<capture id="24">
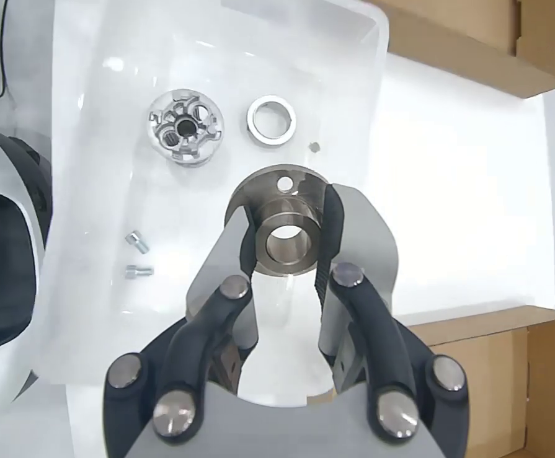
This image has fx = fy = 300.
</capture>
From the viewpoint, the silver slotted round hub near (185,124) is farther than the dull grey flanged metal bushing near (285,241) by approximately 8.9 centimeters.
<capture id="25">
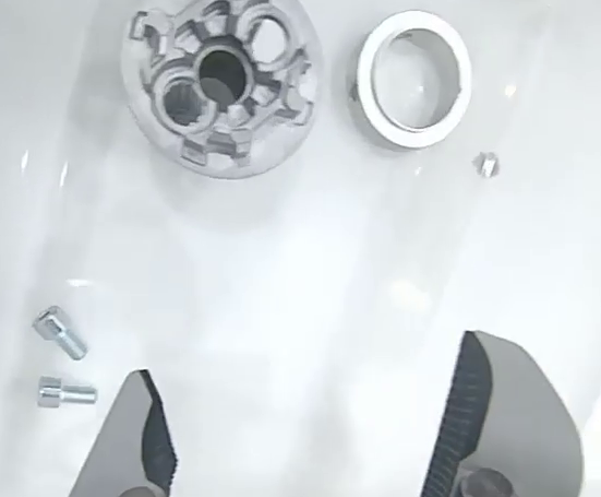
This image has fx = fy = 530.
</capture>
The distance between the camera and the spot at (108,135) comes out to 20.7 centimeters.
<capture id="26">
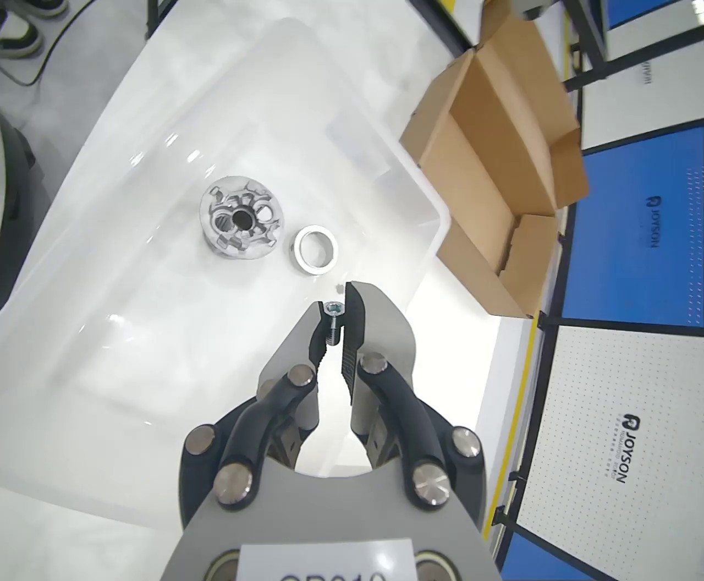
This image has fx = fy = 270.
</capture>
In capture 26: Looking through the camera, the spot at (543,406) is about 133.9 centimeters away.
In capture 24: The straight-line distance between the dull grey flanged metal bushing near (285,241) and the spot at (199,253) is 17.1 centimeters.
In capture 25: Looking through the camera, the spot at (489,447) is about 8.5 centimeters away.
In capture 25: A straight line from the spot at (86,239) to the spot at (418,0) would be 16.4 centimeters long.
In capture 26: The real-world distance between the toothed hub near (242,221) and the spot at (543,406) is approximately 173.6 centimeters.
